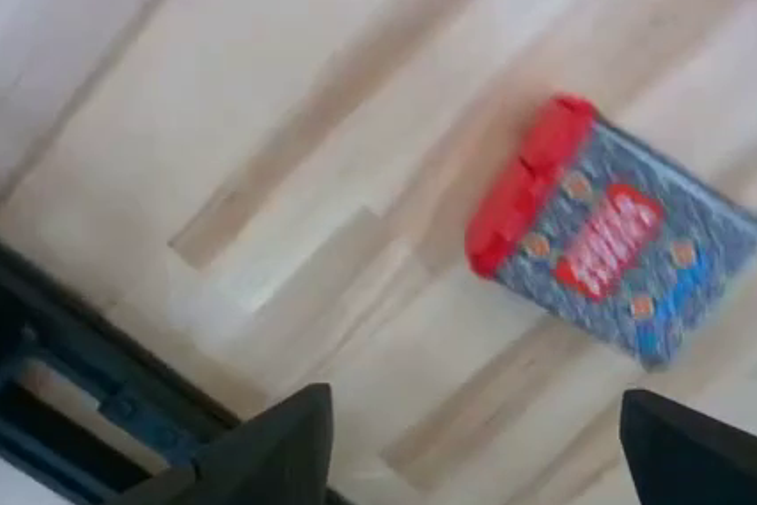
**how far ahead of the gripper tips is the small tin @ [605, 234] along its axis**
Looks like 3.5 in.

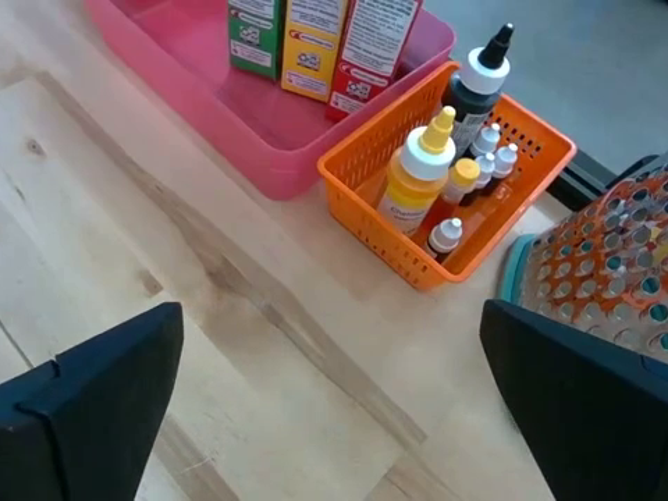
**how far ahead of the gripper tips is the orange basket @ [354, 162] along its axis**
Looks like 8.4 in.

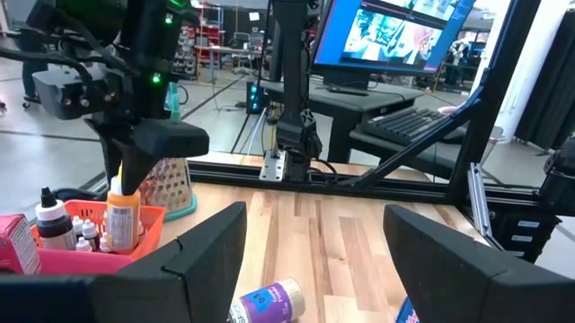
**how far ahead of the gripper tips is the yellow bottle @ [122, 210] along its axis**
Looks like 8.1 in.

